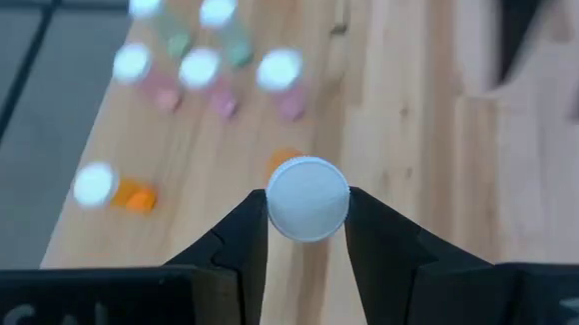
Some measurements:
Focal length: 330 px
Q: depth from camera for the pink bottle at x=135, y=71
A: ~0.227 m
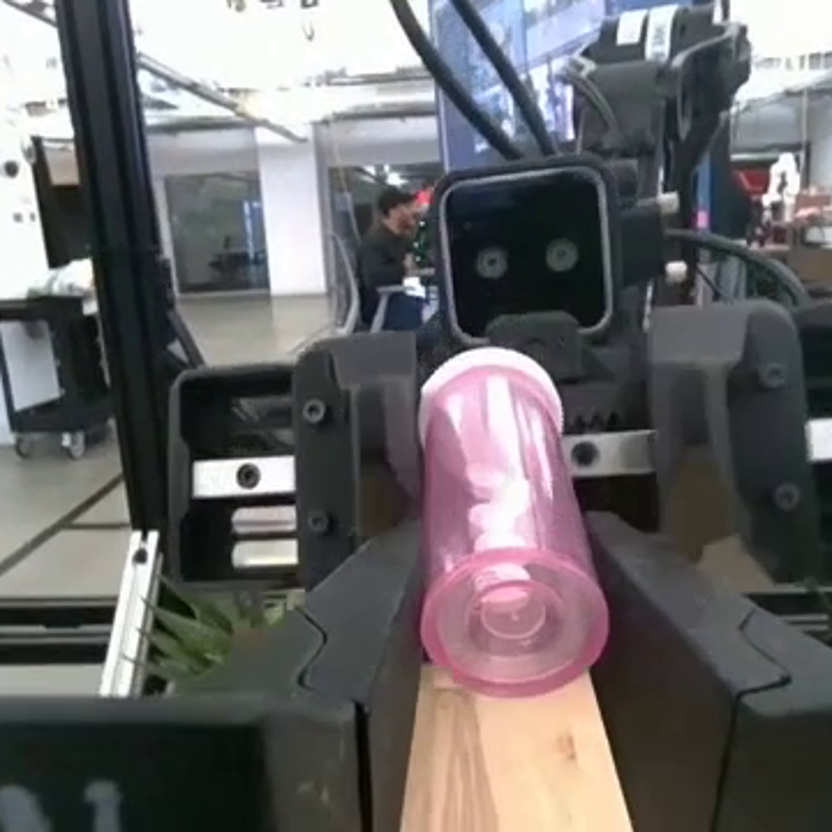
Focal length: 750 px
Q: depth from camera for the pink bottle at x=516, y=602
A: ~0.088 m
